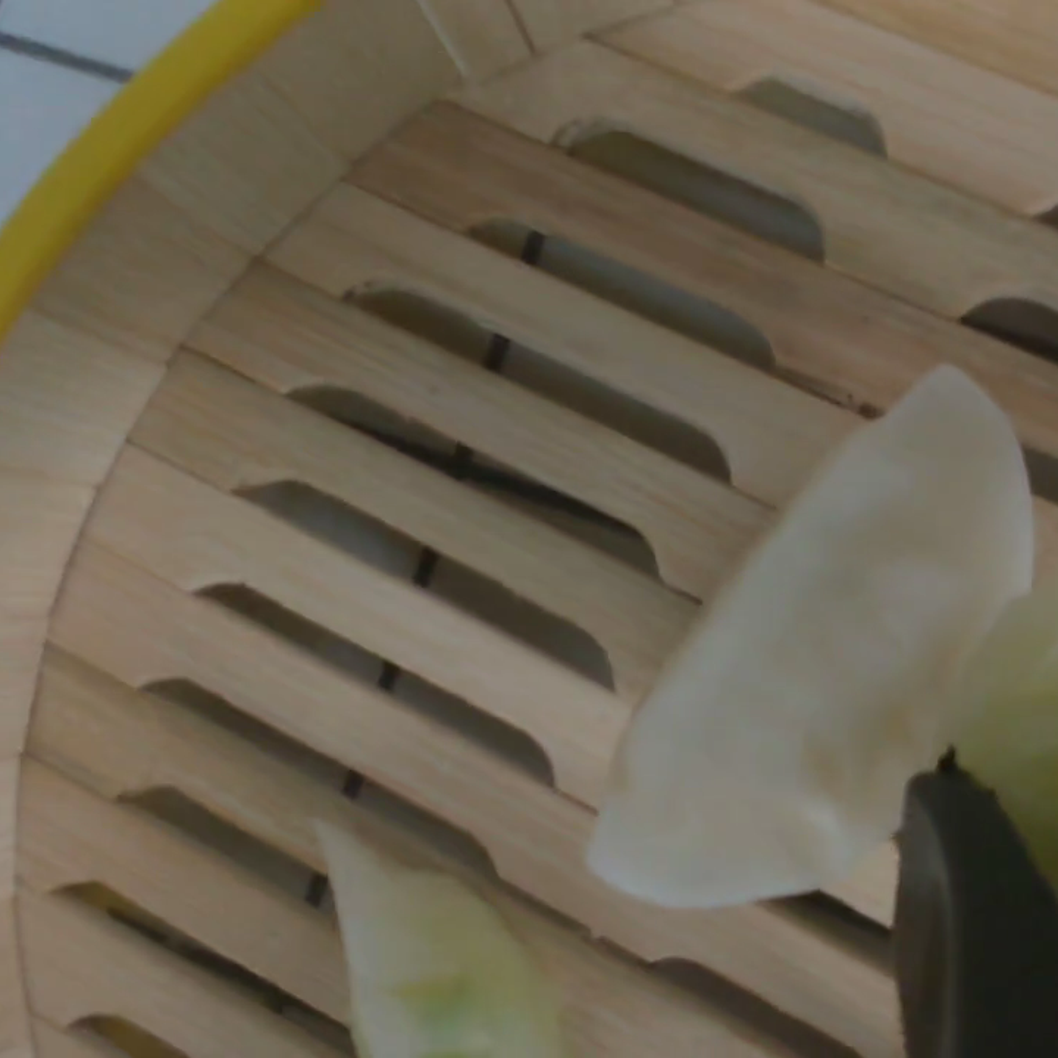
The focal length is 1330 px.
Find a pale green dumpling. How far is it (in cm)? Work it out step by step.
Position in the image: (450, 989)
Opposite edges: (346, 957), (509, 927)
Size in the image = √((509 − 346)² + (957 − 927)²) = 166 px
Real size ≈ 1.9 cm
Distance = focal length × real size / size in the image = 1330 × 1.9 / 166 = 15.2 cm
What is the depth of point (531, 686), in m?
0.161
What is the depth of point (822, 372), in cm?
15.8
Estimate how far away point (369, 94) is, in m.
0.156
